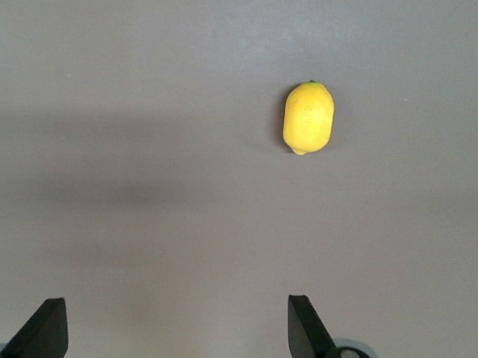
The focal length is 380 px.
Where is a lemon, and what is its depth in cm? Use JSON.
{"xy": [308, 117], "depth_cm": 44.2}
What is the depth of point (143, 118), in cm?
49.8
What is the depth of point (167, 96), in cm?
49.0
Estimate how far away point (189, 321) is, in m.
0.58
